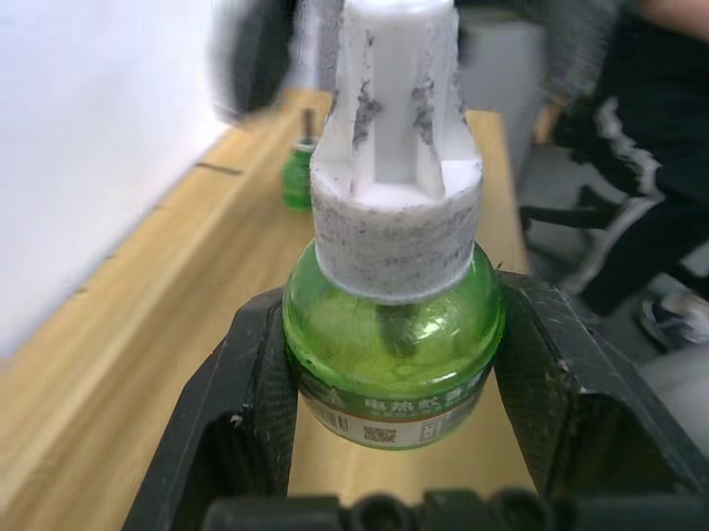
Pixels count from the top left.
In the real scene, pixel column 613, row 134 and pixel column 524, row 376 are separated by 99.4cm, point to point.
Pixel column 329, row 403 sits 7.4cm from the camera.
Measured from the camera, pixel column 490, row 315 is 7.3cm away.
From the lens, pixel column 524, row 376 is about 7.3cm away.
From where the picture was taken, pixel column 613, row 134 is about 88.5cm away.
The distance between the lens and pixel column 243, row 387 is 6.3cm.
